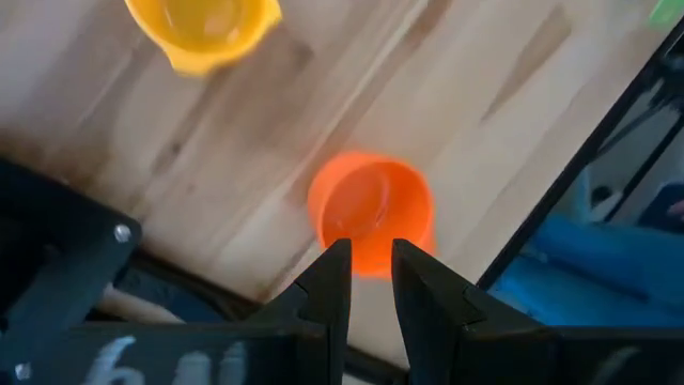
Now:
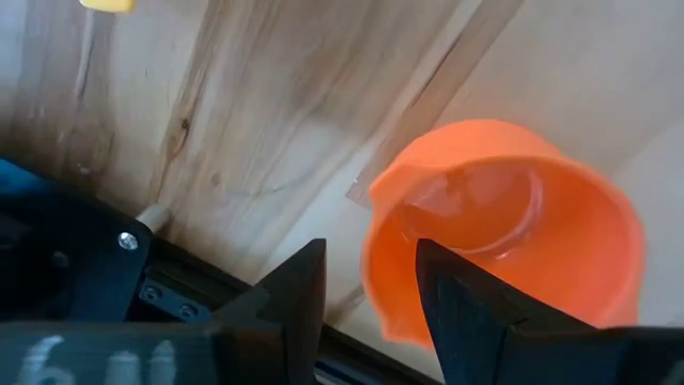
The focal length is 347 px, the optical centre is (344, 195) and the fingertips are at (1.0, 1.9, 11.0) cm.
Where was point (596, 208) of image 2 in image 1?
[417, 191]
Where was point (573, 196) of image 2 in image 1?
[403, 184]
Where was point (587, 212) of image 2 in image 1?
[413, 195]
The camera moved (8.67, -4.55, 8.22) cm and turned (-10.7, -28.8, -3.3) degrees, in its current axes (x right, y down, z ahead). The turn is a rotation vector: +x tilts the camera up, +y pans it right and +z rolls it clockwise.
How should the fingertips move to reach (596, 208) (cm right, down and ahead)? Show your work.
Same point in image 1: (417, 191)
Lens distortion: small
With the camera's turn undone = (417, 191) rotated by (10.7, 28.8, 3.3) degrees = (650, 125)
Disparity in y = 125 − 208 = -83 px
Pixels from centre = 125 − 195 = -70 px
Depth = (focal length × move down − pixels from centre × move ahead) / disparity = (347 × (-4.55) − (-70) × 8.22) / (-83) = (-1578.85 − (-575.4)) / (-83) = -1003.45 / (-83) = 12.1 cm
Right of the camera = (x − centre x) × depth / focal length = (596 − 344) × 12.1 / 347 = 8.8 cm
Down from the camera = (y − centre y) × depth / focal length = (208 − 195) × 12.1 / 347 = 0.5 cm
From the fingertips = (right, down, depth) − fingertips = (8.8, 0.5, 12.1) − (1.0, 1.9, 11.0) = (7.8, -1.4, 1.1) cm
Would the fingertips close on that exact spot? no
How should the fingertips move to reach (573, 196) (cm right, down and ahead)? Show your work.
Same point in image 1: (403, 184)
Lens distortion: small
With the camera's turn undone = (403, 184) rotated by (10.7, 28.8, 3.3) degrees = (628, 115)
Disparity in y = 115 − 196 = -81 px
Pixels from centre = 115 − 195 = -80 px
Depth = (focal length × move down − pixels from centre × move ahead) / disparity = (347 × (-4.55) − (-80) × 8.22) / (-81) = (-1578.85 − (-657.6)) / (-81) = -921.25 / (-81) = 11.4 cm
Right of the camera = (x − centre x) × depth / focal length = (573 − 344) × 11.4 / 347 = 7.5 cm
Down from the camera = (y − centre y) × depth / focal length = (196 − 195) × 11.4 / 347 = 0.0 cm
From the fingertips = (right, down, depth) − fingertips = (7.5, 0.0, 11.4) − (1.0, 1.9, 11.0) = (6.5, -1.9, 0.4) cm
Would the fingertips close on that exact spot? no
